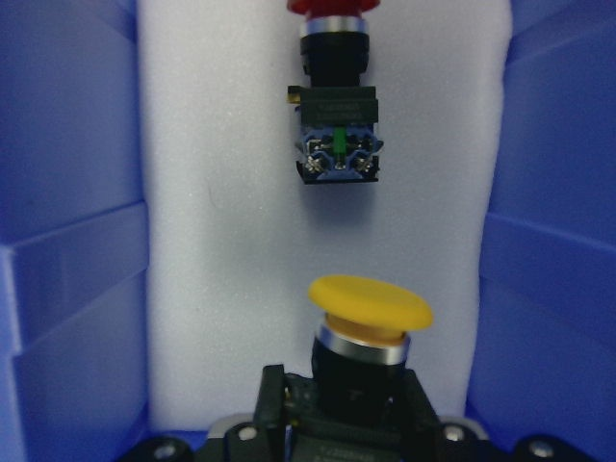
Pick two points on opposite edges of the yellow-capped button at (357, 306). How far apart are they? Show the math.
Real span ≈ 3.9 cm
Edges: (309, 296), (431, 323)
Span in pixels = √((431 - 309)² + (323 - 296)²) = 125 px
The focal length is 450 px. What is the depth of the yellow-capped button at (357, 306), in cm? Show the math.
Depth = focal length × real span / span in pixels = 450 × 3.9 / 125 = 14.0 cm
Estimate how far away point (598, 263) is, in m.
0.148
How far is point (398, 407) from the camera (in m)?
0.132
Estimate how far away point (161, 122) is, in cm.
21.0
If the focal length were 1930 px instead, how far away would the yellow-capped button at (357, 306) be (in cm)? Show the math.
Depth = focal length × real span / span in pixels = 1930 × 3.9 / 125 = 60.2 cm
